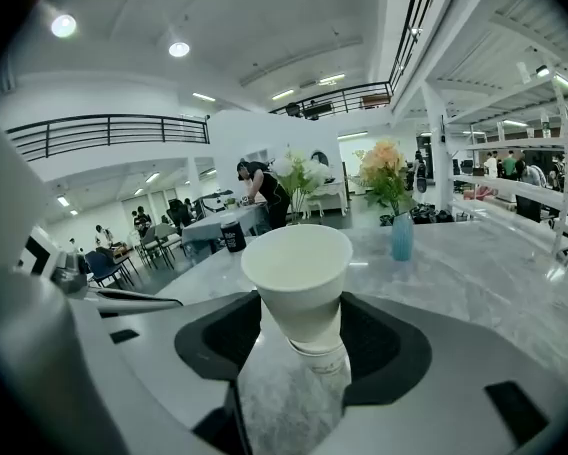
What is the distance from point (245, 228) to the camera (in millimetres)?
1385

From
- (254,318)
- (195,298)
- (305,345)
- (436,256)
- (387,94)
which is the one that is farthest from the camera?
(387,94)

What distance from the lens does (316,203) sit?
3.383 m

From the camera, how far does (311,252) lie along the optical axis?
0.087m

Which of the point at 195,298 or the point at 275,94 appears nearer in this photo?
the point at 195,298

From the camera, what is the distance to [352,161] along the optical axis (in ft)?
14.811

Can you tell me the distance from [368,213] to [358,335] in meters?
3.329

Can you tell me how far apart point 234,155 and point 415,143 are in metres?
5.754

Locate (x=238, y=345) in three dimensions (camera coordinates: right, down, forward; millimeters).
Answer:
(-25, 63, 69)

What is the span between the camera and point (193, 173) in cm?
391.5

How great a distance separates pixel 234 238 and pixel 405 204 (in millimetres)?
586

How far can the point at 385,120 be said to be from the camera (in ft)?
11.180

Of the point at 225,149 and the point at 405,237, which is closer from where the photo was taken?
the point at 405,237

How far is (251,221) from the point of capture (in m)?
1.511

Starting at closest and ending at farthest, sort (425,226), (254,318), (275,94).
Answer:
(254,318) < (425,226) < (275,94)

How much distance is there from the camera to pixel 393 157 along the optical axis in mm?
251

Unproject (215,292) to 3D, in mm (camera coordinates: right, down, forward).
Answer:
(-187, 176, 382)

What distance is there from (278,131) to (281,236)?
3.993 meters

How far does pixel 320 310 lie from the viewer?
0.259 feet

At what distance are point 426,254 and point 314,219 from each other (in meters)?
3.029

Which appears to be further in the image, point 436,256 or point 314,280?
point 436,256

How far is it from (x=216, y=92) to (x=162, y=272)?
5.761 meters

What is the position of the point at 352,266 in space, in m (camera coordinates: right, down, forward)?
(0.173, 0.102, 0.358)
